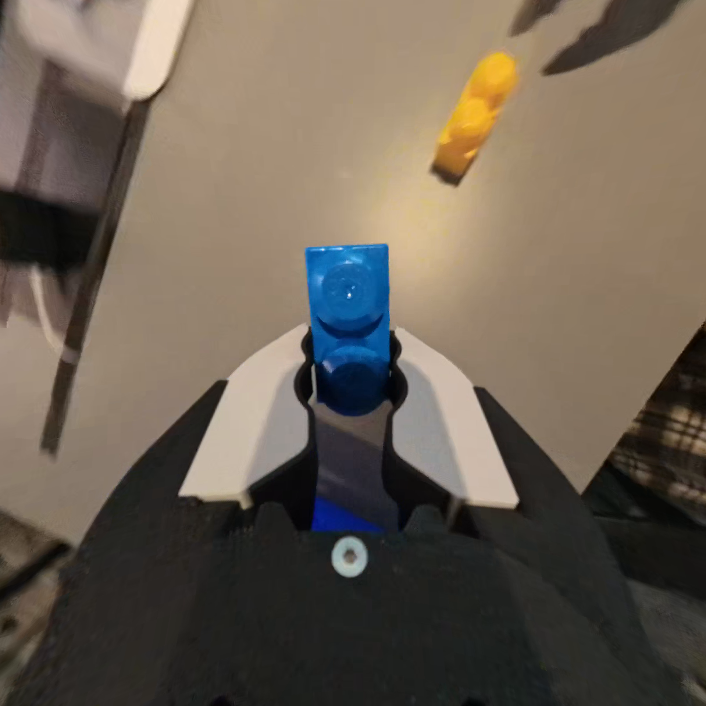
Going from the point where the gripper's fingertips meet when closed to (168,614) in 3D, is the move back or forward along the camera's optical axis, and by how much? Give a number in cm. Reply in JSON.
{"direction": "back", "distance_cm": 10.1}

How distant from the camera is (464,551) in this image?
51 mm

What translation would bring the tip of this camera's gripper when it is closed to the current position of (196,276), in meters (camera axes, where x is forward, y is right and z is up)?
(0.181, -0.171, 0.074)

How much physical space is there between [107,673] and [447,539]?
5.1cm

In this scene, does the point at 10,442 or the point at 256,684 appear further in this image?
the point at 10,442

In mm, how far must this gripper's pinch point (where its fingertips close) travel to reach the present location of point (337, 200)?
209

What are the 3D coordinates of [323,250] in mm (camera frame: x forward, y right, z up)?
(106, -11, 37)

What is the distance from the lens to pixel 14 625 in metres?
1.523

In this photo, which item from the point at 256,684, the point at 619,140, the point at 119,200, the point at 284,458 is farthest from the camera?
the point at 119,200

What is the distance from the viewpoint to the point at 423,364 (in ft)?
0.335

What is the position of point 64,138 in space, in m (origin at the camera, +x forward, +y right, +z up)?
(0.316, -0.307, 0.229)

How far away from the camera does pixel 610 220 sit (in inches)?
10.70

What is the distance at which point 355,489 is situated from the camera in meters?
0.344

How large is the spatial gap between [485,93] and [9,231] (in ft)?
1.469

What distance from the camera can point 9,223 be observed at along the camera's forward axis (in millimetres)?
290

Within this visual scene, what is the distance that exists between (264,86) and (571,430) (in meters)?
0.460

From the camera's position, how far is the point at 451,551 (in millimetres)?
50

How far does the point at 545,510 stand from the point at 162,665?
6.9 centimetres

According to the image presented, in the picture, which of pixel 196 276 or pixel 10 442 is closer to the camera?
pixel 196 276

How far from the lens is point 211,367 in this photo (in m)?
0.340

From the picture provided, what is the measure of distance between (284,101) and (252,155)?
0.058m

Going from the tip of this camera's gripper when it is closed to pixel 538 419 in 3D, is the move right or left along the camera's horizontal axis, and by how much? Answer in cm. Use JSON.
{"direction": "right", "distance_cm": 19.3}

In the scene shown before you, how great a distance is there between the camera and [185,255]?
1.057ft

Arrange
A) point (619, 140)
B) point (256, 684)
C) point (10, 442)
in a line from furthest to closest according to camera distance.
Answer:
point (10, 442) > point (619, 140) > point (256, 684)

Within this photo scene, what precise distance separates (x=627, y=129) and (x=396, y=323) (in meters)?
0.259

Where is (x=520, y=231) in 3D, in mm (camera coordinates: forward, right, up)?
(282, 159, 116)

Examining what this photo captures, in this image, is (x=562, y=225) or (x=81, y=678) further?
(x=562, y=225)
